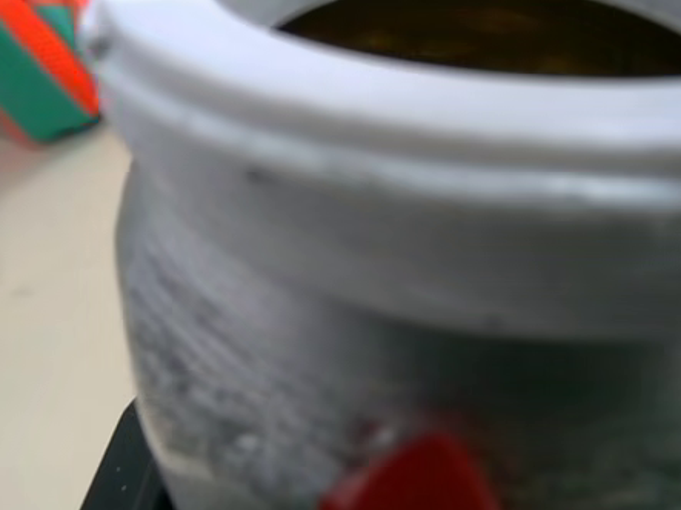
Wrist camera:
The range from the camera to the point at (283, 160) is five inches.
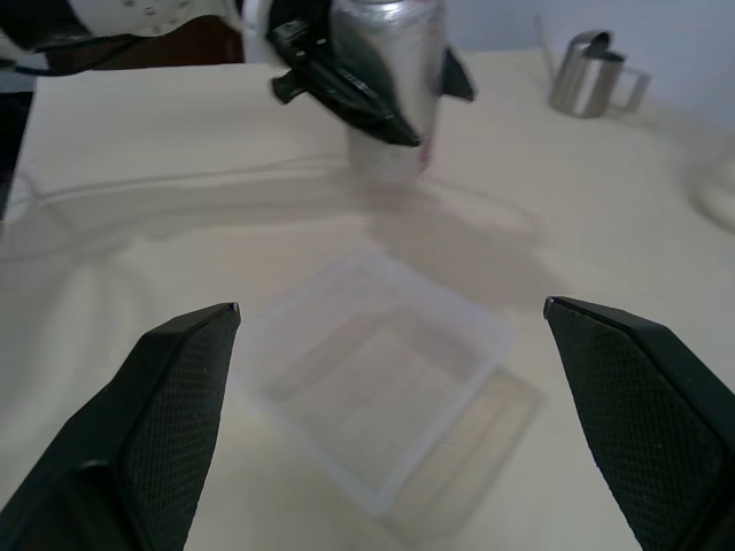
The range from the camera to the box near (379, 392) is nine inches.
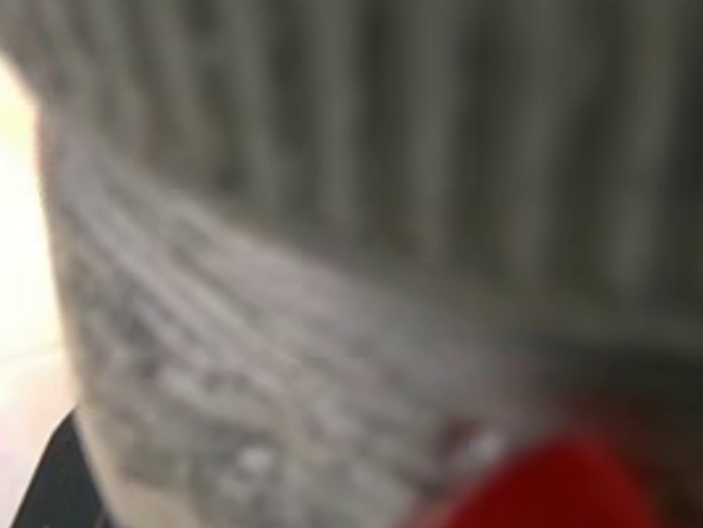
The range from the camera to the point at (578, 413) is three inches.
